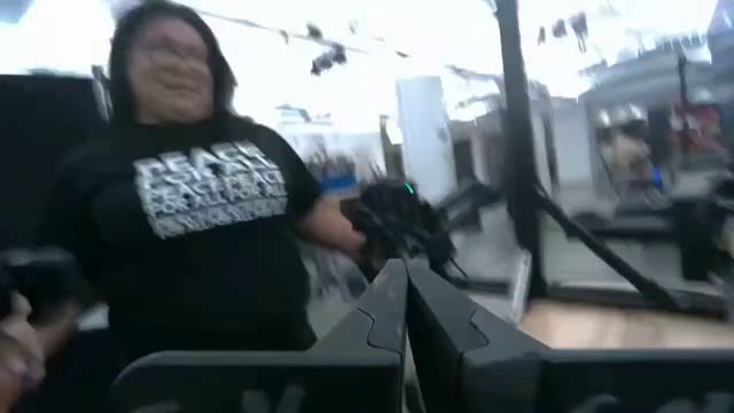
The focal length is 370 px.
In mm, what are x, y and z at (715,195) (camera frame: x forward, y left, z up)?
(461, -432, 17)

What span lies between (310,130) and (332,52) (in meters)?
0.947

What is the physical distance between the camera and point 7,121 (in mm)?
1068

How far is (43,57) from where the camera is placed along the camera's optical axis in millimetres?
2699

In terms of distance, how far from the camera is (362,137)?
4.380 m

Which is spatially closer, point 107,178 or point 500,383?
point 500,383

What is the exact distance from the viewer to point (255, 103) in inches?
161.91

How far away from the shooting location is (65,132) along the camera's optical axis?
3.632 feet

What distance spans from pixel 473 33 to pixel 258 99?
8.676ft

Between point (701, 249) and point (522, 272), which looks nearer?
point (522, 272)

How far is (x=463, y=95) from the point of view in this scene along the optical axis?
4.487m

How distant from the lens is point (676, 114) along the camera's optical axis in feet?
8.860

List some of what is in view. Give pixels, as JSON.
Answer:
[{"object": "person", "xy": [196, 207]}]

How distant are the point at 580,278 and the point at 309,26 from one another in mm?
4244

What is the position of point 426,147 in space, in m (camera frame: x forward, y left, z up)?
(4.489, -0.691, 0.742)

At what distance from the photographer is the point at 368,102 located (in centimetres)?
438.8

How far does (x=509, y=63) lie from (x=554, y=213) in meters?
0.321
